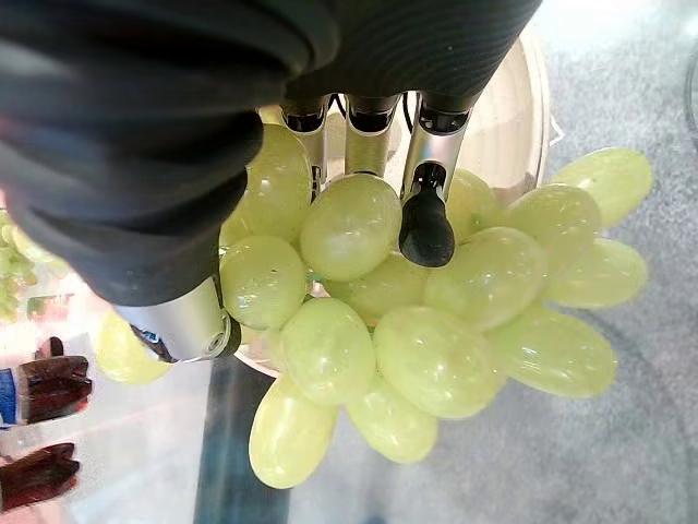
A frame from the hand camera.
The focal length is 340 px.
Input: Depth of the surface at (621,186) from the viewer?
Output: 115 millimeters.
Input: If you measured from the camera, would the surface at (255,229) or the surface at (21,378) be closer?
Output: The surface at (255,229).
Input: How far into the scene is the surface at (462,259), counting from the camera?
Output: 101 millimeters.
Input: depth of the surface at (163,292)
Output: 65 millimeters.
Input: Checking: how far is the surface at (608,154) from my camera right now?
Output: 120 millimeters.
